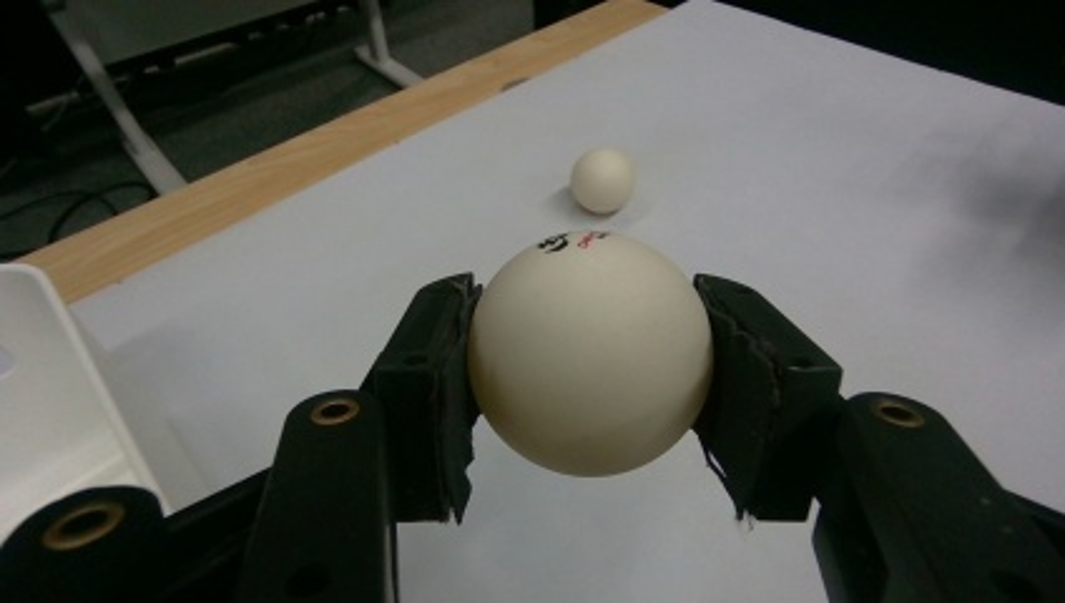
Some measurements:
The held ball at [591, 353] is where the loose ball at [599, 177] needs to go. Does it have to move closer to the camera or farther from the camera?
Closer.

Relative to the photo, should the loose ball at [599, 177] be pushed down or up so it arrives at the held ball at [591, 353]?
Down.

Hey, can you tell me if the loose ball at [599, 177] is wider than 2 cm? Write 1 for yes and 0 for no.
1

